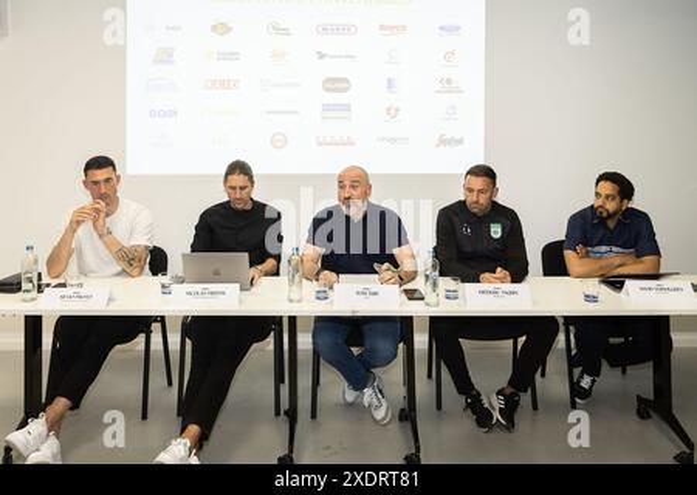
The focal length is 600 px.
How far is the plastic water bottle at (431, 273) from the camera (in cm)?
229.9
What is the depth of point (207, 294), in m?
2.303
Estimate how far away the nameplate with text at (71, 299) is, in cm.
227.5
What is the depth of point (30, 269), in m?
2.345
